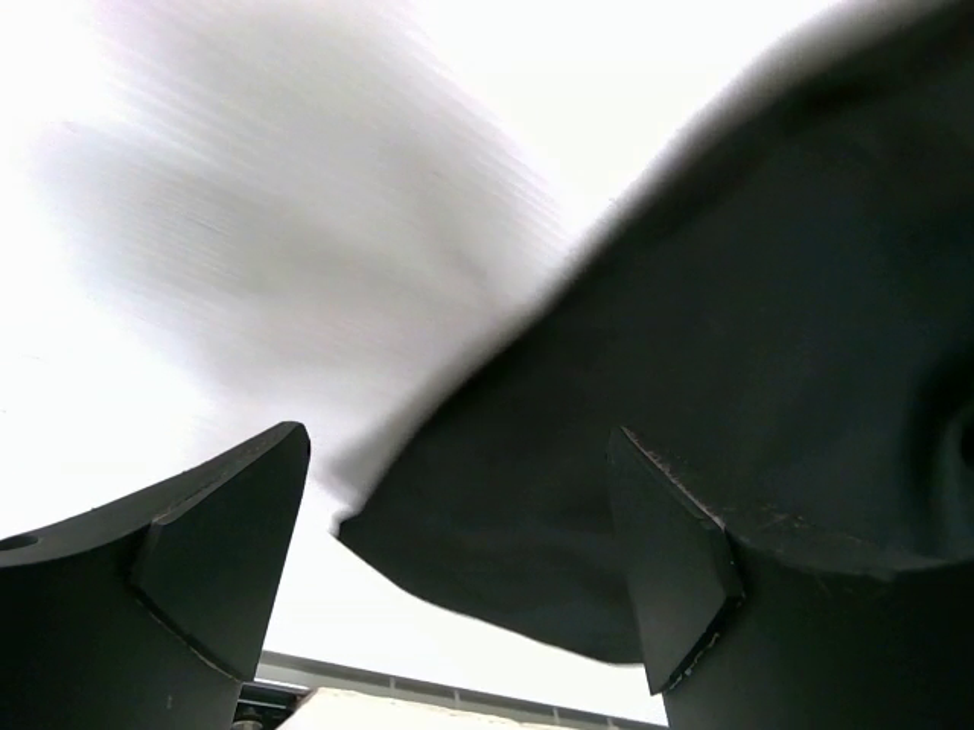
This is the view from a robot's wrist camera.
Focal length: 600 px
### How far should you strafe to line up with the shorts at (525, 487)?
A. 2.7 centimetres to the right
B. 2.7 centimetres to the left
A

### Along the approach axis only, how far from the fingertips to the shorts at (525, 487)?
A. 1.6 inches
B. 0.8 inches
A

